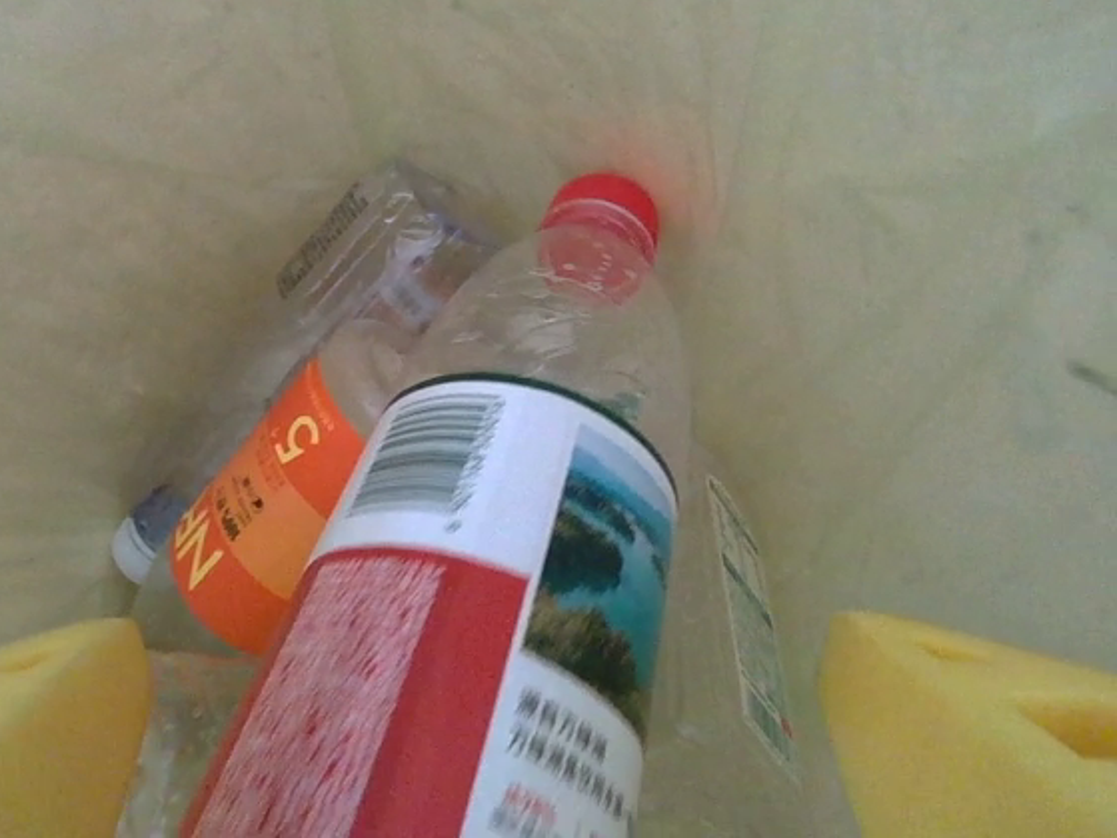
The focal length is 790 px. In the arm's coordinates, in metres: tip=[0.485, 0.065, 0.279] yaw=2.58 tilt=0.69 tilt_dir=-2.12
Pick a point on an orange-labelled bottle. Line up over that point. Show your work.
Orange-labelled bottle: at (258, 519)
Where the gripper would land: (481, 645)
Offset right in the picture ≈ -0.058 m
Offset up in the picture ≈ 0.021 m
Picture right, in the arm's axes = (cos(yaw), sin(yaw)) = (cos(2.58), sin(2.58)) = (-0.846, 0.533)
Picture up, in the arm's axes = (-sin(yaw), cos(yaw)) = (-0.533, -0.846)
Move = offset right · picture right + offset up · picture up = -0.058 · (-0.846, 0.533) + 0.021 · (-0.533, -0.846) = (0.038, -0.049) m
Target = tip + move = (0.485, 0.065) + (0.038, -0.049) = (0.523, 0.016) m
Length of the move = √(0.038² + (-0.049)²) = 0.062 m
Lined up already (within 0.02 m)? 0.062 ≥ 0.02, so no
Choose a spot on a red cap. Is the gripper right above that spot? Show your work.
Red cap: at (606, 203)
Where the gripper would land: (481, 645)
Offset right in the picture ≈ 0.033 m
Offset up in the picture ≈ 0.100 m
Picture right, in the arm's axes = (cos(yaw), sin(yaw)) = (cos(2.58), sin(2.58)) = (-0.846, 0.533)
Picture up, in the arm's axes = (-sin(yaw), cos(yaw)) = (-0.533, -0.846)
Move = offset right · picture right + offset up · picture up = 0.033 · (-0.846, 0.533) + 0.100 · (-0.533, -0.846) = (-0.081, -0.067) m
Target = tip + move = (0.485, 0.065) + (-0.081, -0.067) = (0.404, -0.002) m
Length of the move = √((-0.081)² + (-0.067)²) = 0.105 m
Lined up (within 0.02 m)? 0.105 ≥ 0.02, so no
